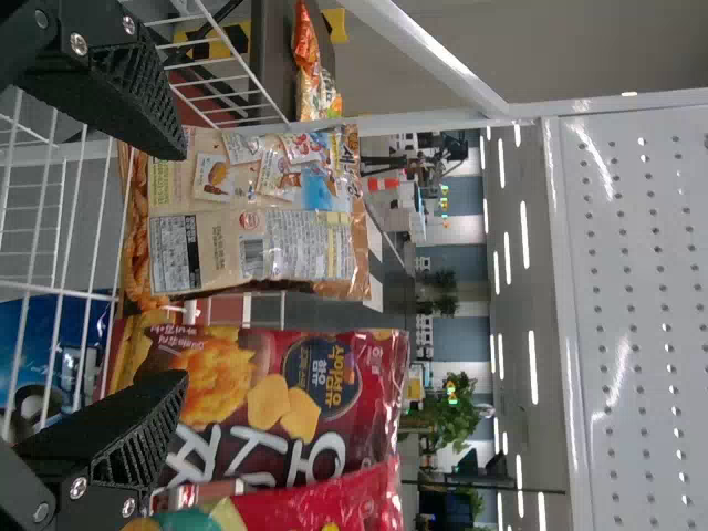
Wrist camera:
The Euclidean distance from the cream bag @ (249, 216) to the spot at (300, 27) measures 1.124 meters.
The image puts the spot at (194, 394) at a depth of 0.320 meters.
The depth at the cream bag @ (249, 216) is 0.356 meters.
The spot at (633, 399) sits 0.361 meters from the camera.
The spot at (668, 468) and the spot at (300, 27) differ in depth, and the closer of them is the spot at (668, 468).
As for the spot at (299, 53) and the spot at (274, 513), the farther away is the spot at (299, 53).
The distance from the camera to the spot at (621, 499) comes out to 0.345 meters.
